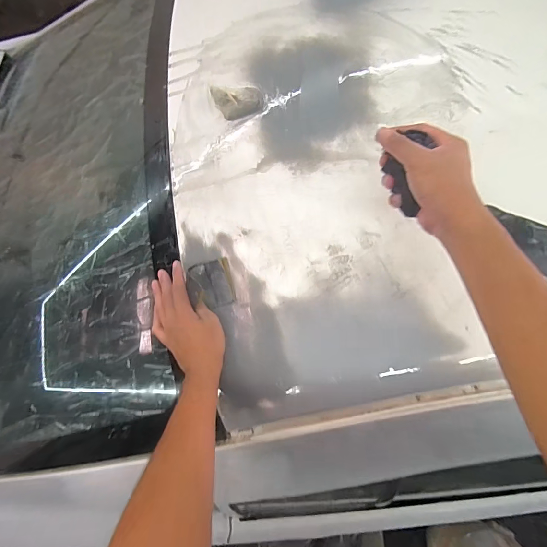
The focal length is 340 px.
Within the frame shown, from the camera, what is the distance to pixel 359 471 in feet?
1.62

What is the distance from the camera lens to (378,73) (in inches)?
20.74

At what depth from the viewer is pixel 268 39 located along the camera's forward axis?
0.59 metres

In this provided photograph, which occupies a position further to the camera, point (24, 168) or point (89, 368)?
point (24, 168)

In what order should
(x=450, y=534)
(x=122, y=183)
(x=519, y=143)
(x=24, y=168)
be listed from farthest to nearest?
1. (x=450, y=534)
2. (x=24, y=168)
3. (x=122, y=183)
4. (x=519, y=143)

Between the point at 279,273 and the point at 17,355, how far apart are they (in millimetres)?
547

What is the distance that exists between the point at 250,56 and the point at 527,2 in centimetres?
43.5

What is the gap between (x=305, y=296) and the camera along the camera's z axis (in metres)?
0.48

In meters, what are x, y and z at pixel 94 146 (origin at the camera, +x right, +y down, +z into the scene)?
(-0.346, -0.245, 0.665)

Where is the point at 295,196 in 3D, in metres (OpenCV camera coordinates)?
(0.032, -0.114, 0.512)

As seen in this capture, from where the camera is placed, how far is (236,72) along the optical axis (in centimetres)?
58.5

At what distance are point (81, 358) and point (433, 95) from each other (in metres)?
0.70

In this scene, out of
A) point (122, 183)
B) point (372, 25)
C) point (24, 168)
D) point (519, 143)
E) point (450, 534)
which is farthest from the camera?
point (450, 534)

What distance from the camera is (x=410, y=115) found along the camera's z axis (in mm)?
506

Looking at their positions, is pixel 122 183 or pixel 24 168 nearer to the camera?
pixel 122 183

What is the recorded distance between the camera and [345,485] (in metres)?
0.50

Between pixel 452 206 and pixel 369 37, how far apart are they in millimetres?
379

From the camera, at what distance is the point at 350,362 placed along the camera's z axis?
0.48m

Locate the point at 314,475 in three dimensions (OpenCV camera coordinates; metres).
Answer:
(0.059, 0.289, 0.493)

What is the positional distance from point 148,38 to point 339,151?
19.47 inches

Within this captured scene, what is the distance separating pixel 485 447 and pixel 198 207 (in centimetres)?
52.1

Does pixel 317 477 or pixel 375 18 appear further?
pixel 375 18

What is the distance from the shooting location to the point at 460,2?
1.790 feet
